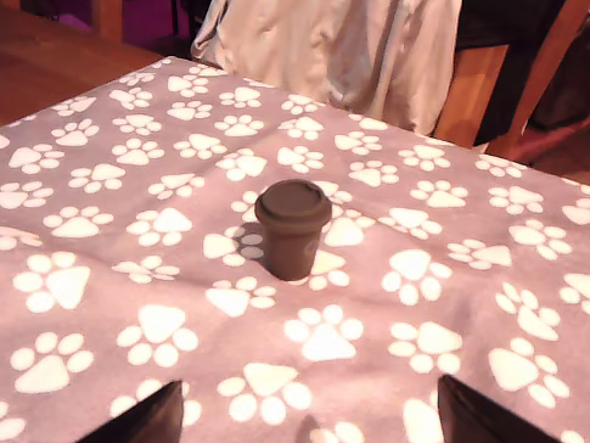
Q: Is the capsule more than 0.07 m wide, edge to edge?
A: nope
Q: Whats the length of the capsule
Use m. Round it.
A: 0.05
